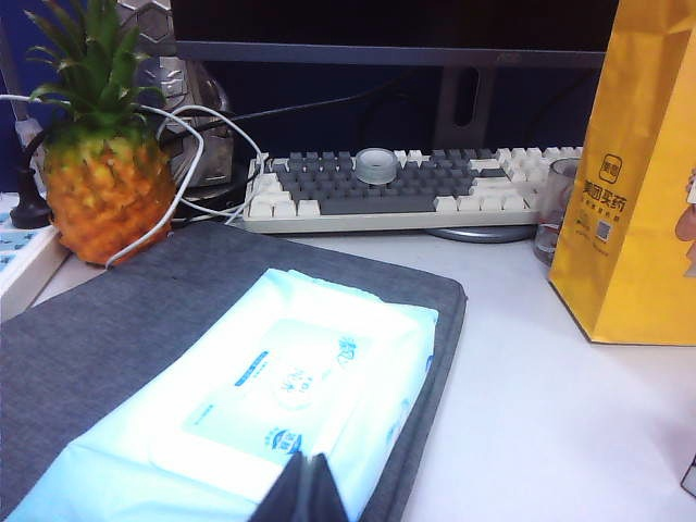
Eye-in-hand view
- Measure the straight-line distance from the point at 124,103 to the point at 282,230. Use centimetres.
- 17.7 cm
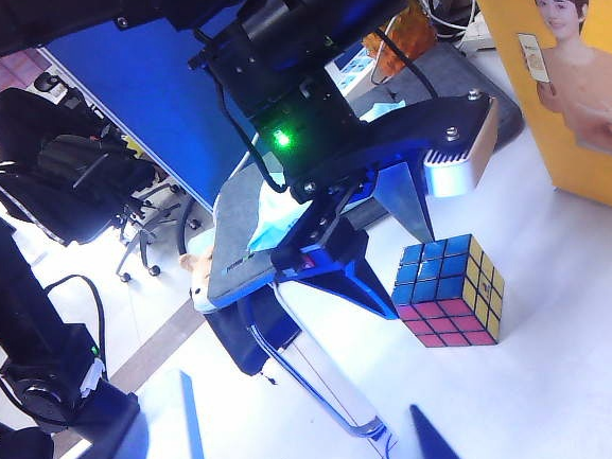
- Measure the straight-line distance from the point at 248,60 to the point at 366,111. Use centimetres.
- 44.5 cm
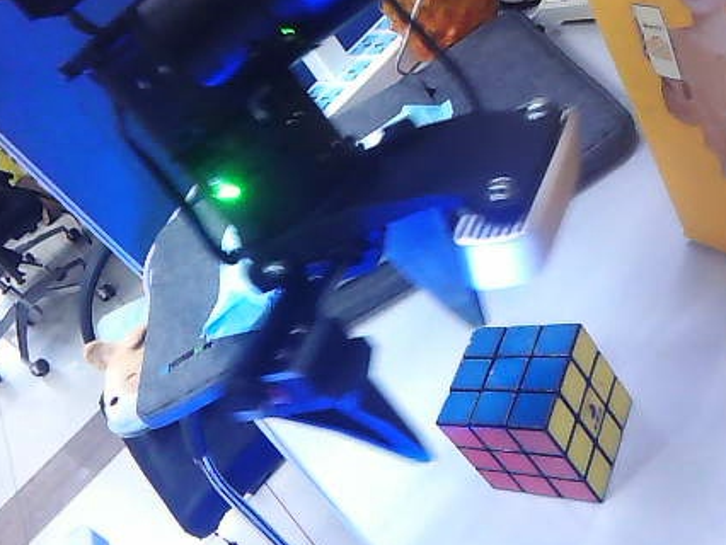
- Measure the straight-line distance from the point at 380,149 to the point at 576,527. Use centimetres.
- 19.3 cm
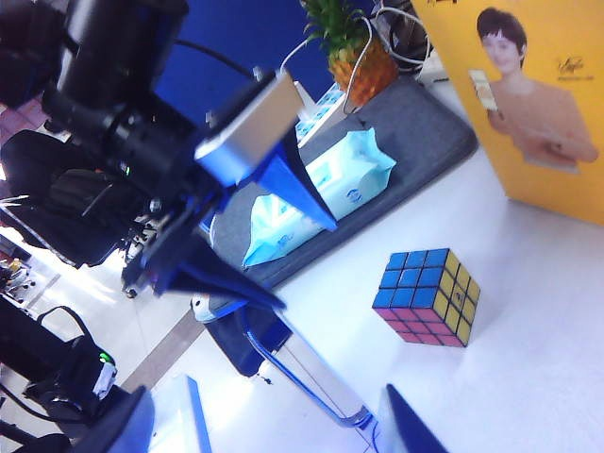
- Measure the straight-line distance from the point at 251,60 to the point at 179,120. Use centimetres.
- 59.3 cm
